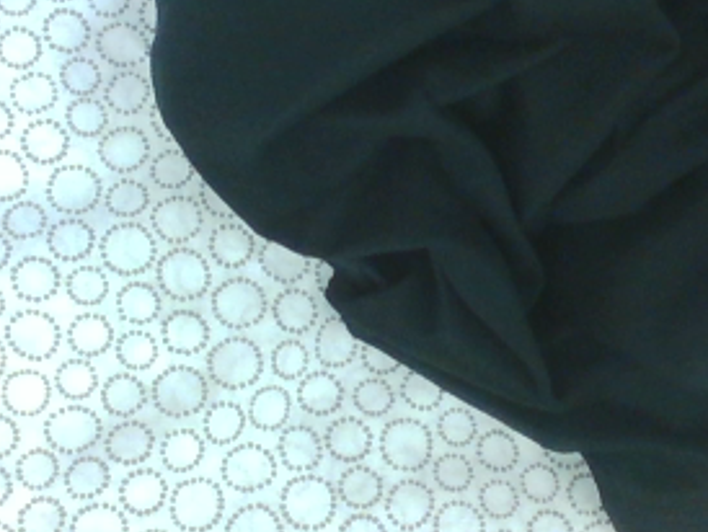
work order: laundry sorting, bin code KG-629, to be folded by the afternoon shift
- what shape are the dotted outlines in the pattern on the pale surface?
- circles
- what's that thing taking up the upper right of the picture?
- it's a crumpled piece of dark cloth.
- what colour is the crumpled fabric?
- very dark, almost black
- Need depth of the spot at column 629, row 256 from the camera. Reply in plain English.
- 0.446 metres, roughly.
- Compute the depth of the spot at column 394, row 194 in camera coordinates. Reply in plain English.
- About 0.441 metres from the camera.
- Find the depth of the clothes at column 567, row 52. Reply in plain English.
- I'd estimate 0.434 metres.
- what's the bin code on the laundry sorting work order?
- the bin code is KG-629.
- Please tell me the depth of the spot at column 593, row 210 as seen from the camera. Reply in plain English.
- The depth is 0.445 metres.
